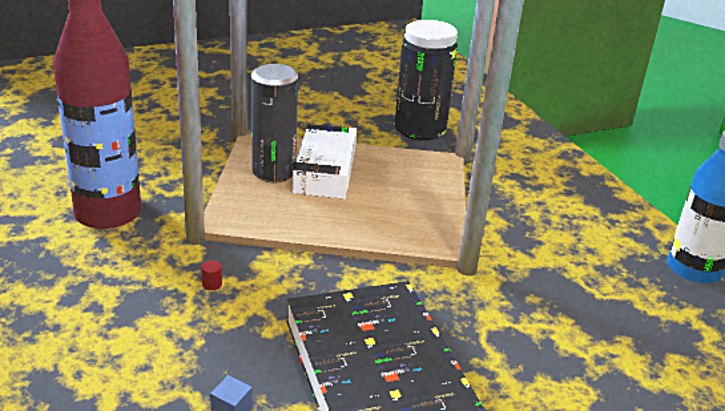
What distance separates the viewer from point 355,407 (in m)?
0.661

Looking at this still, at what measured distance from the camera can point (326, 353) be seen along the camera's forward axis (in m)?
0.709

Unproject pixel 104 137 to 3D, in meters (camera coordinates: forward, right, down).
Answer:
(0.822, -0.267, -0.070)

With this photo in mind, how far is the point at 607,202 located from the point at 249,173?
0.428 metres

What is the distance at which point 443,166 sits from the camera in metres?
1.024

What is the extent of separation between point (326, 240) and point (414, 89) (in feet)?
0.913

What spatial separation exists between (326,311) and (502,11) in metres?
0.309

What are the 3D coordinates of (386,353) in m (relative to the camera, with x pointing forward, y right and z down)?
(0.715, 0.020, 0.127)

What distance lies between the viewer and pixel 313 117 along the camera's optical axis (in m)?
1.134

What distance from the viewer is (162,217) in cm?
90.7

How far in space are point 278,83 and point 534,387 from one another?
1.348 feet

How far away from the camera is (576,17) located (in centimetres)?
243.1

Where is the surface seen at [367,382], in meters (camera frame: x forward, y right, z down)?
(0.685, 0.004, 0.146)

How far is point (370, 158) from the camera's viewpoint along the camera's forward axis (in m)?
1.028

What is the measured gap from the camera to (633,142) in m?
2.668

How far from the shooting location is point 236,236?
87.1cm
